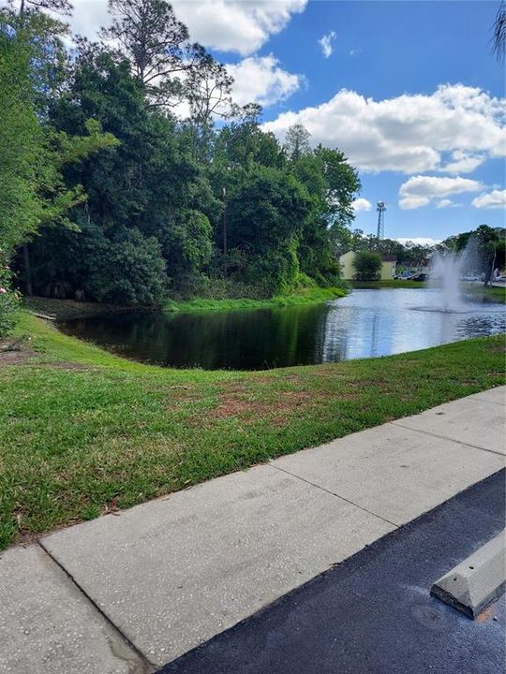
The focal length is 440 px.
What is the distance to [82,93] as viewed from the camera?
22344mm

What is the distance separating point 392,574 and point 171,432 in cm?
212

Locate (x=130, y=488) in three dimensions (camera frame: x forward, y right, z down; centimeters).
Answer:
(281, -78, 97)

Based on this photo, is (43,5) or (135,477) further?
(43,5)

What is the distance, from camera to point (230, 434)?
12.2ft

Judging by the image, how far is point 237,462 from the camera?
323 centimetres

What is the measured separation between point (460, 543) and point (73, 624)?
6.57 ft

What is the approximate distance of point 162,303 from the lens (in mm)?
25188

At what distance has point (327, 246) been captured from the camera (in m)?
45.7

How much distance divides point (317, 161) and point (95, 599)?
45958mm

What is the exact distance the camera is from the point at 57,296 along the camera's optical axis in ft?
78.9

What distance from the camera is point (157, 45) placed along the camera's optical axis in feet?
95.3

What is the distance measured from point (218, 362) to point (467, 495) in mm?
9371

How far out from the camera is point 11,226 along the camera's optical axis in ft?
42.0

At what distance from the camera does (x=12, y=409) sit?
4156 millimetres

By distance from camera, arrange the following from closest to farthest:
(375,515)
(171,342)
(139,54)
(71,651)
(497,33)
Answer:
(71,651), (375,515), (497,33), (171,342), (139,54)

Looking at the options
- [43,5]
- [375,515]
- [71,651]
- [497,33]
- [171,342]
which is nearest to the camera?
[71,651]

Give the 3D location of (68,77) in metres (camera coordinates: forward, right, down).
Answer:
(23.56, -9.88, -13.96)

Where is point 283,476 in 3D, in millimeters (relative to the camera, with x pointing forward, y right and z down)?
(3104, 215, 984)

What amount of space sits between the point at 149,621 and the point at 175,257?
26.4 m

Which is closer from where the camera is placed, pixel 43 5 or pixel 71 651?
pixel 71 651

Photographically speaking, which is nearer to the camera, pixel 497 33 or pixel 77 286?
pixel 497 33

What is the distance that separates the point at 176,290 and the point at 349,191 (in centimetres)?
2884
